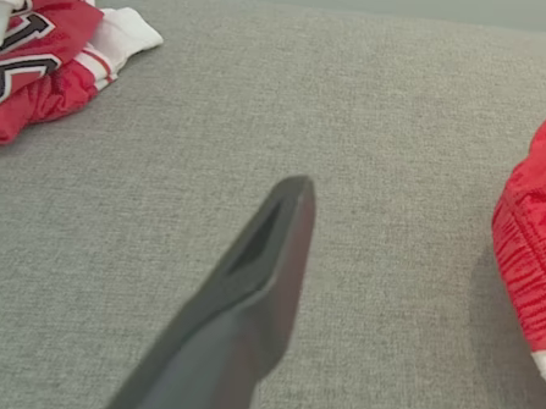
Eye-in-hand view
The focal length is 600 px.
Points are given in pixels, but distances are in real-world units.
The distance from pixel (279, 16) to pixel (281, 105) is 4.4 inches.
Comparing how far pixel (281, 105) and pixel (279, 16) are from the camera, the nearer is pixel (281, 105).
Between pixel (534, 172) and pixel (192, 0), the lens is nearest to pixel (534, 172).
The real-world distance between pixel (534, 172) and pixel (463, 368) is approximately 2.8 inches.
